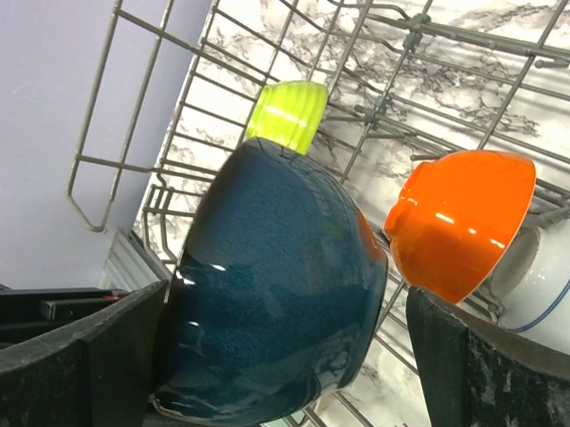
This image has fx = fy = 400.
How far sideways must you move the gripper to be aligned with the lime green bowl seen at (287, 111)?
Left by 0.9 cm
How far are the tips of the gripper jaws from the orange bowl seen at (462, 221)?
Options: 6.1 cm | 13.1 cm
13.1 cm
How big is the gap between the gripper tips and the dark teal bowl seen at (271, 301)?
Options: 5.4 cm | 3.1 cm
3.1 cm
